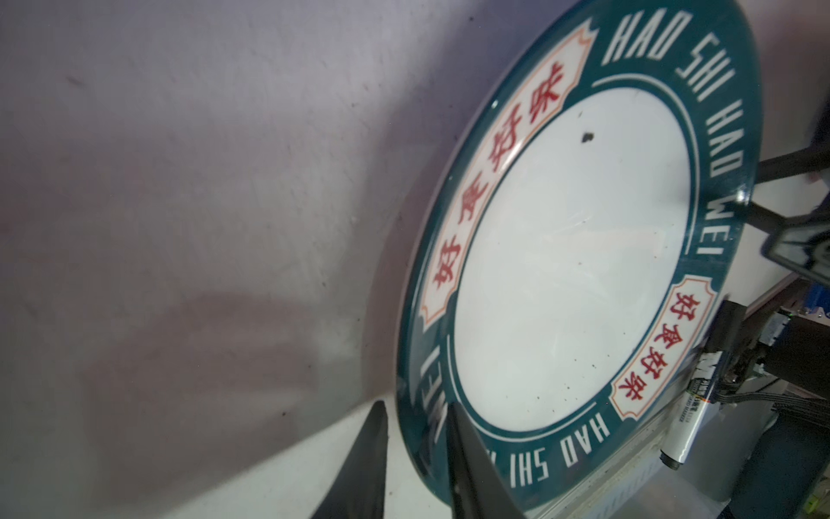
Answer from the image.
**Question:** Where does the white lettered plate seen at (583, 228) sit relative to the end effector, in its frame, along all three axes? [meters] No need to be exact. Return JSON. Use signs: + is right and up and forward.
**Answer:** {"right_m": 0.07, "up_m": 0.04, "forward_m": 0.05}

